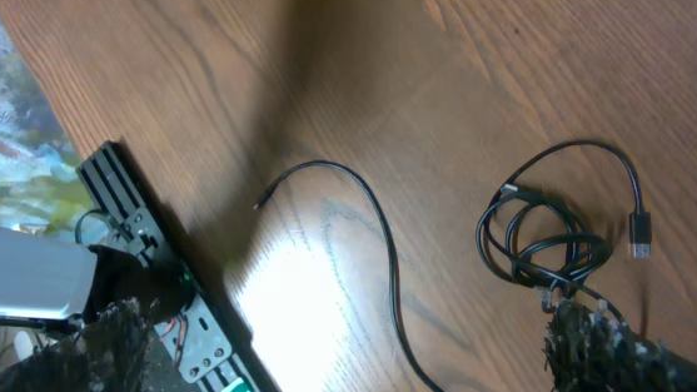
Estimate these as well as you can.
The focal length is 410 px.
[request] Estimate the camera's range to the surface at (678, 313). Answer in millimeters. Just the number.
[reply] 370
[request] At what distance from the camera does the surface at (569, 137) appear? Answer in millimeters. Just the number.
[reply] 400
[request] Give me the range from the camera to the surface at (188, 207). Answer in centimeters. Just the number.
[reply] 48.7
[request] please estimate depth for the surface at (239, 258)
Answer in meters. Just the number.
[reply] 0.467
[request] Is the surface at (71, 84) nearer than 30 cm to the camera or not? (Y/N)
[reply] N
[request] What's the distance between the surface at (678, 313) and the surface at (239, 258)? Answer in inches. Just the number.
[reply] 17.1
